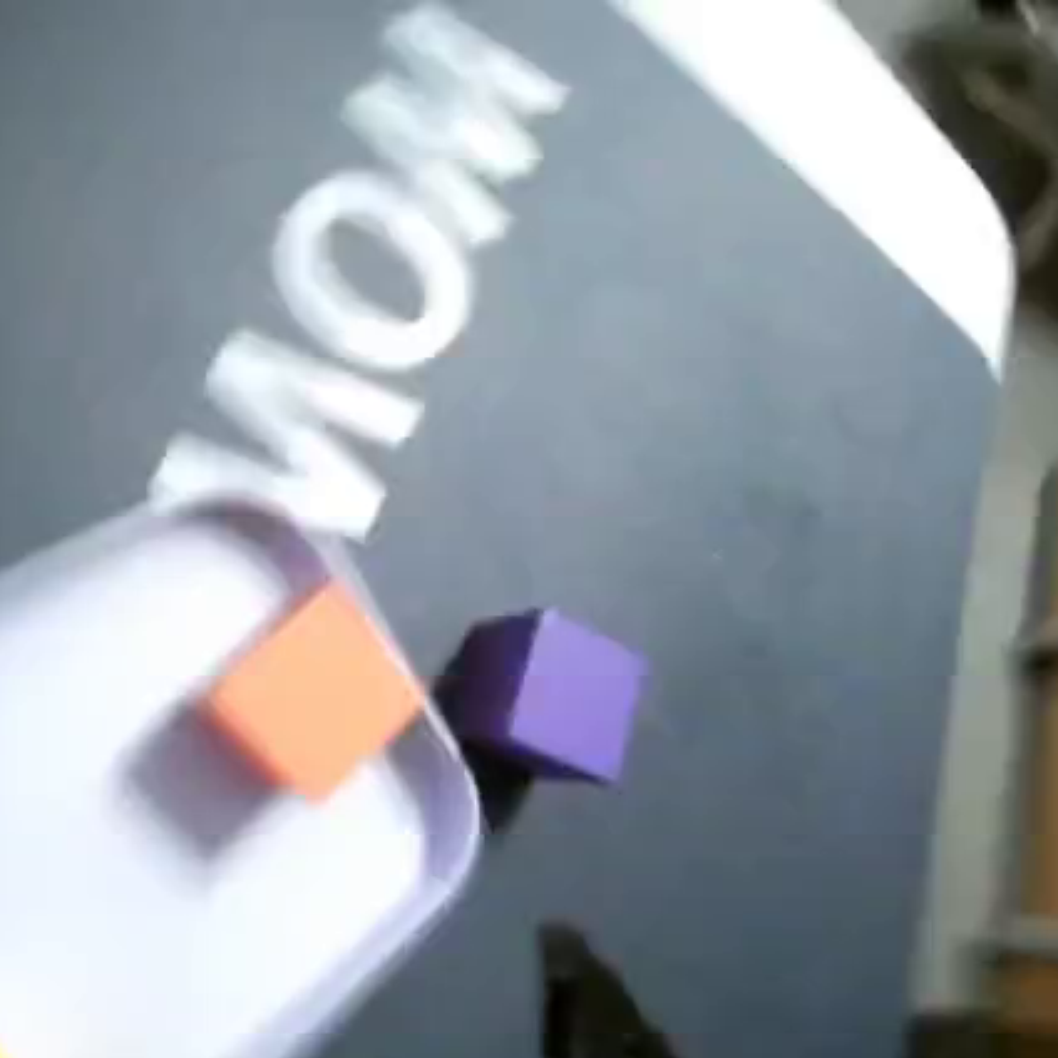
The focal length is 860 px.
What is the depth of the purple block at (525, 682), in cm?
15.9
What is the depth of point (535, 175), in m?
0.18
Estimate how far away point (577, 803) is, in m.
0.18
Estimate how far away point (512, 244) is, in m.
0.18
